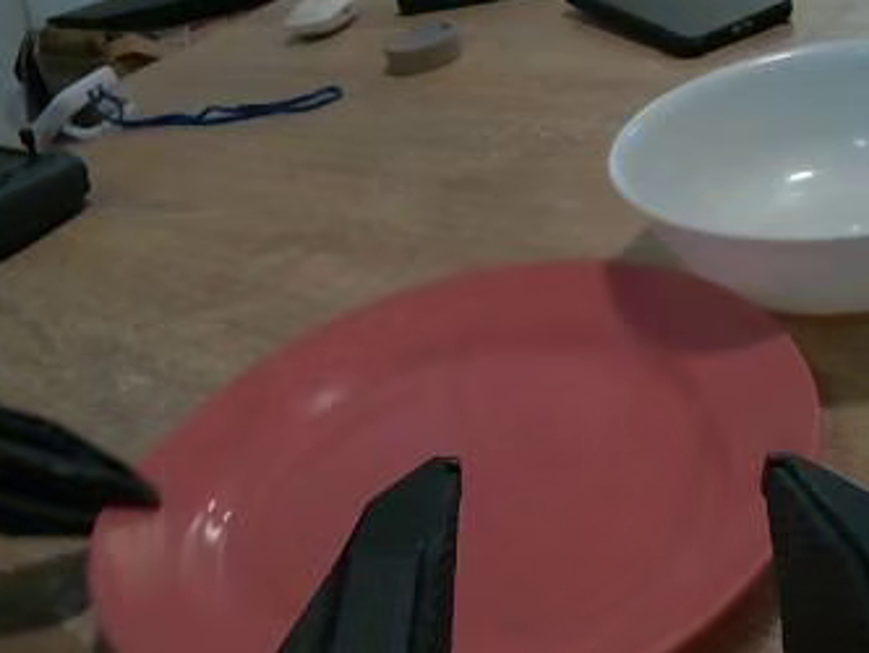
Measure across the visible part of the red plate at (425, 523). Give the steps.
True span ≈ 20.4 cm
Endpoints: (110, 642), (811, 378)
Span in pixels = √((811 - 110)² + (642 - 378)²) = 749 px
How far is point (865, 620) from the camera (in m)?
0.079
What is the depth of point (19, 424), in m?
0.302
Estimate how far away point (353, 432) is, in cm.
34.7
